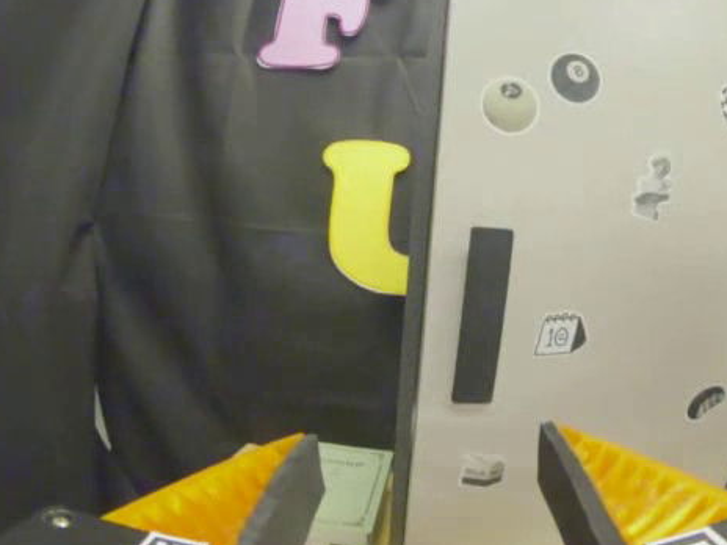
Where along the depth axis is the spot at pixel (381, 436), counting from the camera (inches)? 39.1 inches
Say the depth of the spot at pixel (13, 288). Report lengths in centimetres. 80.3 centimetres
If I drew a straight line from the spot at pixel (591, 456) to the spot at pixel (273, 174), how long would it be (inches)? 36.8 inches
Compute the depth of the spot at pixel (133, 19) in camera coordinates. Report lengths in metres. 0.975 metres
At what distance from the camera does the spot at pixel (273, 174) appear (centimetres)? 98.3 centimetres
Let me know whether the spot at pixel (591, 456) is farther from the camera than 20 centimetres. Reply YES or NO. NO
